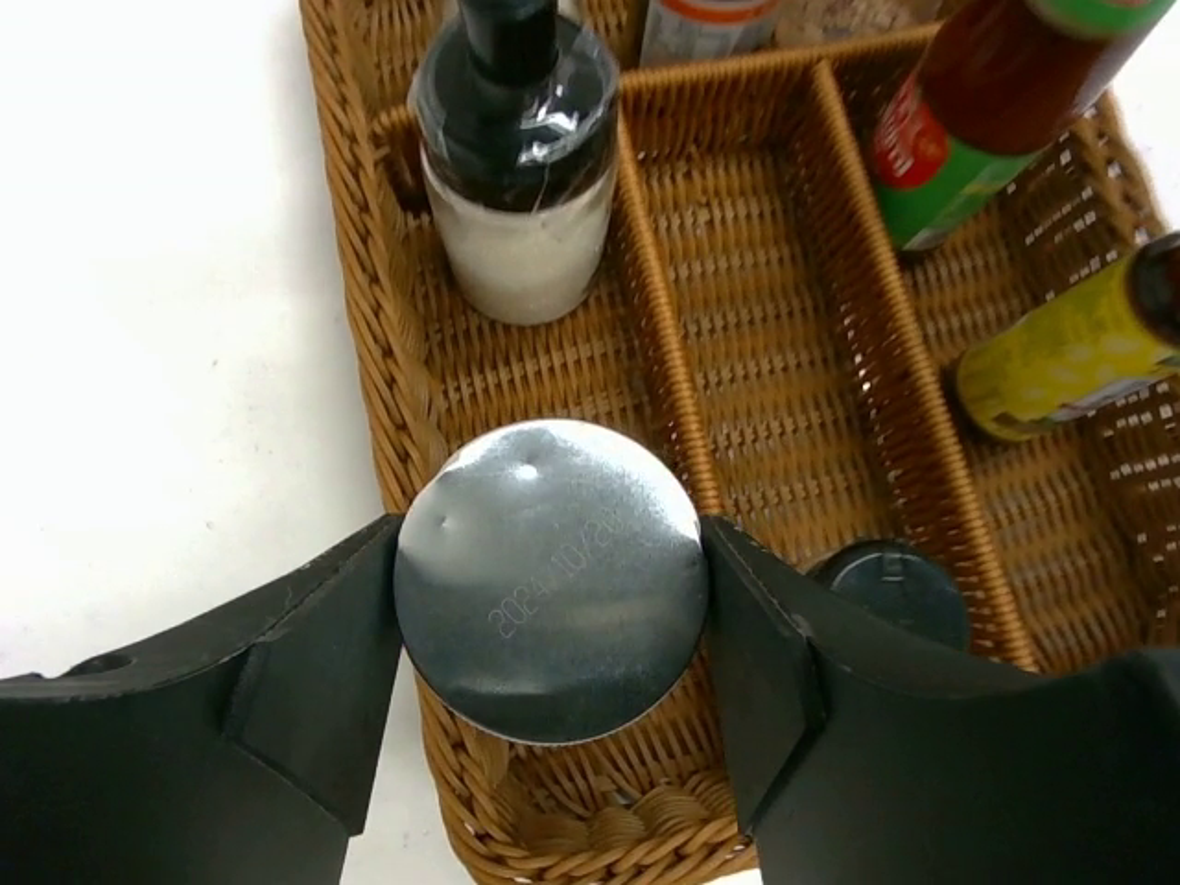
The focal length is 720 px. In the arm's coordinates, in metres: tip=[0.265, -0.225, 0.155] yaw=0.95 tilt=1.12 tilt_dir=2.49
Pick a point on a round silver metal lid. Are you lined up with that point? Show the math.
Round silver metal lid: pixel (550, 576)
Spot straight below the gripper: (553, 532)
Error right in the image ≈ -0.002 m
Error up in the image ≈ -0.010 m
Image right, in the arm's axes = (cos(yaw), sin(yaw)) = (cos(0.95), sin(0.95)) = (0.582, 0.813)
Image up, in the arm's axes = (-sin(yaw), cos(yaw)) = (-0.813, 0.582)
Move = error right * image right + error up * image up = -0.002 * (0.582, 0.813) + (-0.010) * (-0.813, 0.582) = (0.007, -0.007) m
Target = tip + move = (0.265, -0.225) + (0.007, -0.007) = (0.272, -0.232) m
Distance to move = sqrt(0.007^2 + (-0.007)^2) = 0.010 m
Lined up (within 0.02 m)? 0.010 < 0.02, so yes
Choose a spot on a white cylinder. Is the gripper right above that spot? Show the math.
White cylinder: pixel (522, 266)
Spot straight below the gripper: (553, 532)
Error right in the image ≈ -0.009 m
Error up in the image ≈ 0.103 m
Image right, in the arm's axes = (cos(yaw), sin(yaw)) = (cos(0.95), sin(0.95)) = (0.582, 0.813)
Image up, in the arm's axes = (-sin(yaw), cos(yaw)) = (-0.813, 0.582)
Move = error right * image right + error up * image up = -0.009 * (0.582, 0.813) + 0.103 * (-0.813, 0.582) = (-0.089, 0.053) m
Target = tip + move = (0.265, -0.225) + (-0.089, 0.053) = (0.176, -0.172) m
Distance to move = sqrt((-0.089)^2 + 0.053^2) = 0.104 m
Lined up (within 0.02 m)? 0.104 >= 0.02, so no
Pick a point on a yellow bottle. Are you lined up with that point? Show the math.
Yellow bottle: pixel (1103, 340)
Spot straight below the gripper: (553, 532)
Error right in the image ≈ 0.167 m
Error up in the image ≈ 0.064 m
Image right, in the arm's axes = (cos(yaw), sin(yaw)) = (cos(0.95), sin(0.95)) = (0.582, 0.813)
Image up, in the arm's axes = (-sin(yaw), cos(yaw)) = (-0.813, 0.582)
Move = error right * image right + error up * image up = 0.167 * (0.582, 0.813) + 0.064 * (-0.813, 0.582) = (0.045, 0.173) m
Target = tip + move = (0.265, -0.225) + (0.045, 0.173) = (0.310, -0.052) m
Distance to move = sqrt(0.045^2 + 0.173^2) = 0.179 m
Lined up (within 0.02 m)? 0.179 >= 0.02, so no
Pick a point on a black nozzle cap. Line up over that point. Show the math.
Black nozzle cap: pixel (509, 32)
Spot straight below the gripper: (553, 532)
Error right in the image ≈ -0.011 m
Error up in the image ≈ 0.121 m
Image right, in the arm's axes = (cos(yaw), sin(yaw)) = (cos(0.95), sin(0.95)) = (0.582, 0.813)
Image up, in the arm's axes = (-sin(yaw), cos(yaw)) = (-0.813, 0.582)
Move = error right * image right + error up * image up = -0.011 * (0.582, 0.813) + 0.121 * (-0.813, 0.582) = (-0.105, 0.061) m
Target = tip + move = (0.265, -0.225) + (-0.105, 0.061) = (0.160, -0.164) m
Distance to move = sqrt((-0.105)^2 + 0.061^2) = 0.121 m
Lined up before the move (within 0.02 m)? 0.121 >= 0.02, so no
